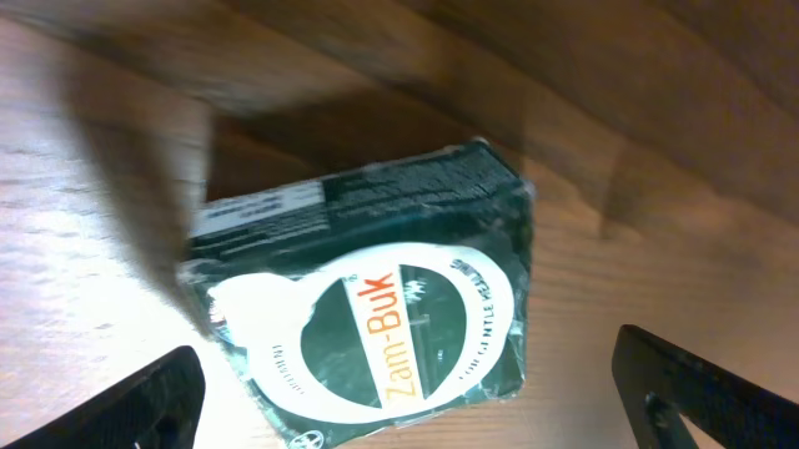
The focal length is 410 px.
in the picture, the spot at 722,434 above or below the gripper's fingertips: below
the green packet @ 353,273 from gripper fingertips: 1.4 in
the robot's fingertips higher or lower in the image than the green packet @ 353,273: lower
